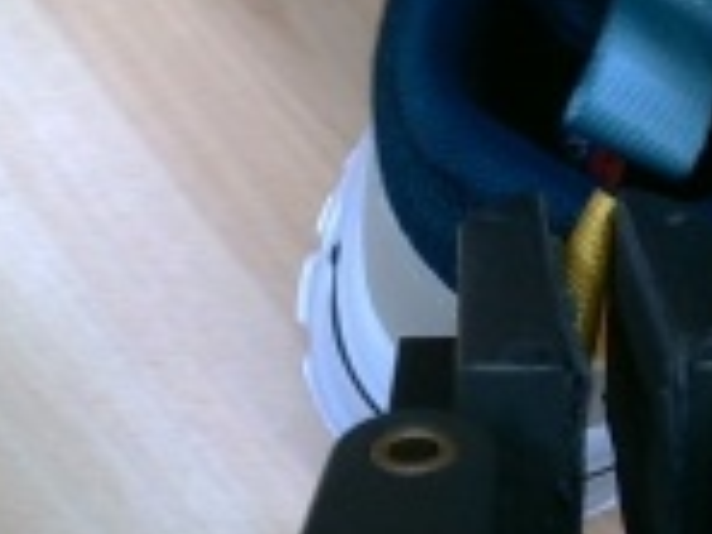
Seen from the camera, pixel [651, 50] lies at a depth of 0.133 m.
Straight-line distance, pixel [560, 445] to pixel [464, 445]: 0.008 m.
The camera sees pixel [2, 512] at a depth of 0.231 m.
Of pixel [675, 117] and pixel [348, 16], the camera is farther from pixel [348, 16].
